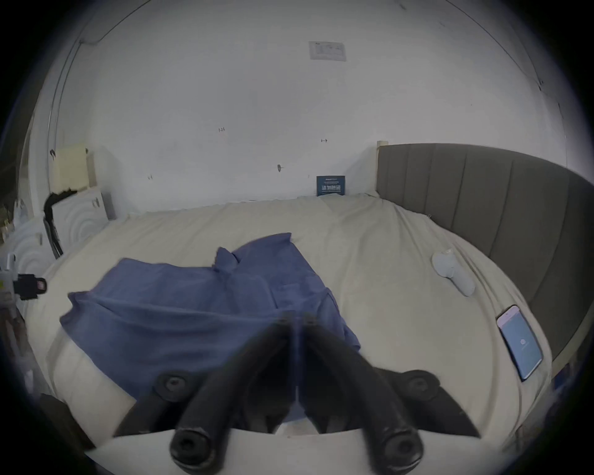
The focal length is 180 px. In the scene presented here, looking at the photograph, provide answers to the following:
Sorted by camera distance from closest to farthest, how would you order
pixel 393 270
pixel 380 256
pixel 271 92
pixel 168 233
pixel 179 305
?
pixel 179 305
pixel 393 270
pixel 380 256
pixel 168 233
pixel 271 92

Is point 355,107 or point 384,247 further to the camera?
point 355,107

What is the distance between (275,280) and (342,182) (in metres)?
0.910

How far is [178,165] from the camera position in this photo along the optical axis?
3.113 ft

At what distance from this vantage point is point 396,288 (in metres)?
0.286

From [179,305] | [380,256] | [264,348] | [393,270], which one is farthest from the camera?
[380,256]

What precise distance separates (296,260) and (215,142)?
0.974m

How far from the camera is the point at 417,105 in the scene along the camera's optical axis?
2.627 feet

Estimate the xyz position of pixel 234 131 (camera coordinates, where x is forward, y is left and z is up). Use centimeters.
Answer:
(89.4, 37.9, 63.8)

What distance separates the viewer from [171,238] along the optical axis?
1.756 feet

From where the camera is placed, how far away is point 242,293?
0.277 meters

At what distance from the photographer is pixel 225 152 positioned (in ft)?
3.101

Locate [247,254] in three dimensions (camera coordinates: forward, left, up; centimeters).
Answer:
(35.4, 10.3, -3.5)

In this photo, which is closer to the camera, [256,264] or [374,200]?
[256,264]

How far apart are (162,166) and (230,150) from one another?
21.51 inches

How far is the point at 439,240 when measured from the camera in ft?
1.246

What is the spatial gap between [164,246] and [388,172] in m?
1.024

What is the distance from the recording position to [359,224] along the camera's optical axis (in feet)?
1.762

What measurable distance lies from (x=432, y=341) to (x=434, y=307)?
7.1 centimetres

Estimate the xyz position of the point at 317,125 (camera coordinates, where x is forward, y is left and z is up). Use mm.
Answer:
(901, -120, 662)

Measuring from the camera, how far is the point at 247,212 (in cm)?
75.1

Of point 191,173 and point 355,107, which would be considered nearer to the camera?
point 355,107

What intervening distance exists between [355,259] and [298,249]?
0.141 meters
